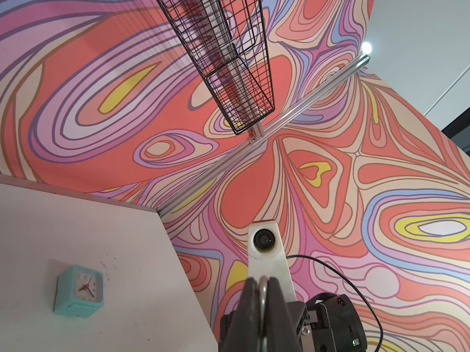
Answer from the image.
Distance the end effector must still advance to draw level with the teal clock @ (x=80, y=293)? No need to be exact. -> ~18 centimeters
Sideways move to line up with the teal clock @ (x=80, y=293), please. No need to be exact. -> left by 28 centimeters
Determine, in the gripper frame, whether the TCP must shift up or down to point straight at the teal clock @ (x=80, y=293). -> down
